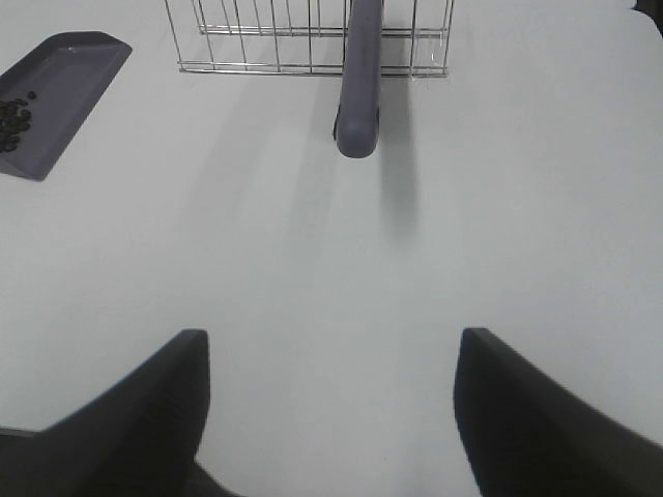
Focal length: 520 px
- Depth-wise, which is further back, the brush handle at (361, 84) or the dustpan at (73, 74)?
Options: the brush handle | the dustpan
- the dustpan
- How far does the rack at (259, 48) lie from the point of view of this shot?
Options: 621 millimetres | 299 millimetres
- 621 millimetres
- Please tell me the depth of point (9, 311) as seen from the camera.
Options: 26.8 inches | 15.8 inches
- 15.8 inches
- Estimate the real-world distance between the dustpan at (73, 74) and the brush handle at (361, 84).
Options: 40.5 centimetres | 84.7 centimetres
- 40.5 centimetres
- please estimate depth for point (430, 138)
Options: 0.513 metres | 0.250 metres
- 0.513 metres
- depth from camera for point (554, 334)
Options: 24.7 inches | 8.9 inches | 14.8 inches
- 14.8 inches
